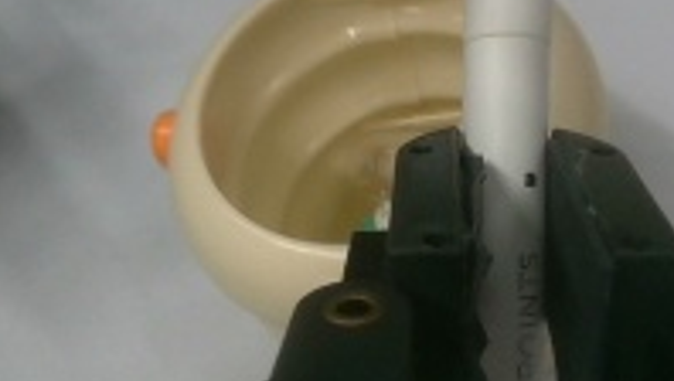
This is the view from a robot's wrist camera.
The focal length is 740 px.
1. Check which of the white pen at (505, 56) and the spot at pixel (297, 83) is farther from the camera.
The spot at pixel (297, 83).
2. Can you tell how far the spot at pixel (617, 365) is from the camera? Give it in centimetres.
Approx. 7.2 cm.
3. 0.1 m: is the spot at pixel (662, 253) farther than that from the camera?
No.
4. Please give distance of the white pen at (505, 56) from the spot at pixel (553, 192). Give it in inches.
Approx. 0.7 in.
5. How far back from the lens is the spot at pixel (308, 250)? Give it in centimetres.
Approx. 14.7 cm.
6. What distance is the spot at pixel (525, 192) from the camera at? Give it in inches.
Approx. 3.4 in.
